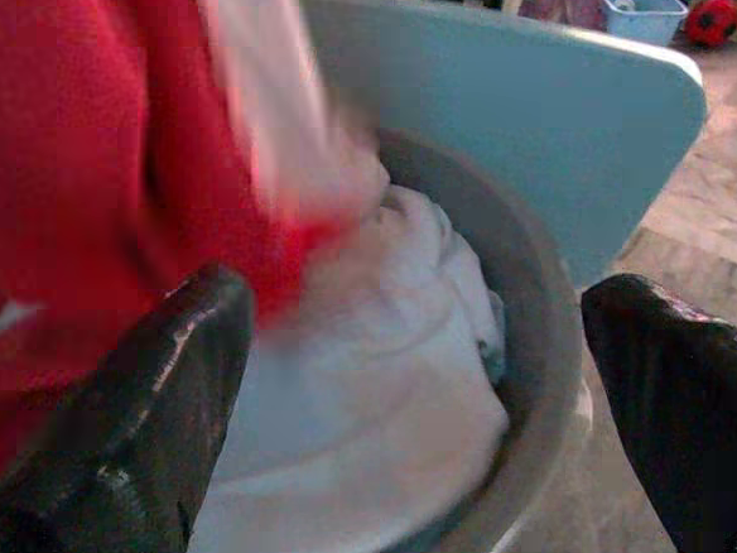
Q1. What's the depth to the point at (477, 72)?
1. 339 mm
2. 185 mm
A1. 1

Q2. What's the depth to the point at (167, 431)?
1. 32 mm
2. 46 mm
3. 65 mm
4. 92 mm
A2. 3

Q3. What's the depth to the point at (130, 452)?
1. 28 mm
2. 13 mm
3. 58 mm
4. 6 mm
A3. 3

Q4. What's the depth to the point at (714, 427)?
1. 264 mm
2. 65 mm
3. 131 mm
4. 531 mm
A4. 2

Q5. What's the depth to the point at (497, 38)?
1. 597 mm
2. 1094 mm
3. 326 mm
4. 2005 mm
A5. 3

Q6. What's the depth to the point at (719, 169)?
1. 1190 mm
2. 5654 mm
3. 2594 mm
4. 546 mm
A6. 1

